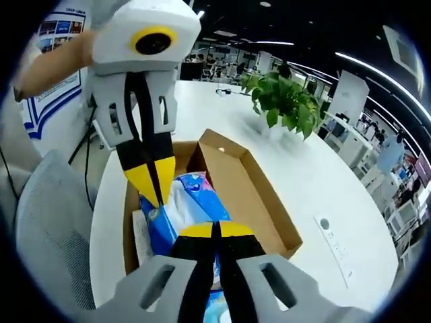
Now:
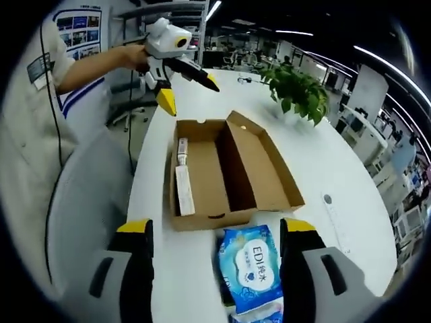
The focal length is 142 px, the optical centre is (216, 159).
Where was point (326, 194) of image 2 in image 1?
[323, 218]
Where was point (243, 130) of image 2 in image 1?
[221, 153]
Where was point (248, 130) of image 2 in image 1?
[227, 152]
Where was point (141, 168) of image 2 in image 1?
[100, 204]
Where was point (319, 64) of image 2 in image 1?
[298, 74]
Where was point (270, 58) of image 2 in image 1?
[250, 69]
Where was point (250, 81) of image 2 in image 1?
[229, 92]
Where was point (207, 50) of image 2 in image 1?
[186, 62]
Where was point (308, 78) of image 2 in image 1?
[296, 85]
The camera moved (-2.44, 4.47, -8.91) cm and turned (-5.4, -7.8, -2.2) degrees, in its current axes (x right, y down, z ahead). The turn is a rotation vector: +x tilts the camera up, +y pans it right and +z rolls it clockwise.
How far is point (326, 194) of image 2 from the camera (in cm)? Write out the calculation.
Match in image 1: (323, 218)
Lens distortion: too large to triangulate
Depth ≈ 37.1 cm
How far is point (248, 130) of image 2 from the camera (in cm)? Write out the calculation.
Match in image 1: (227, 152)
Lens distortion: small
With the camera's turn undone = (227, 152) rotated by (5.4, 7.8, 2.2) degrees = (248, 139)
Disparity in y = 139 - 130 = 9 px, too small to triangulate
Depth ≈ 47.3 cm
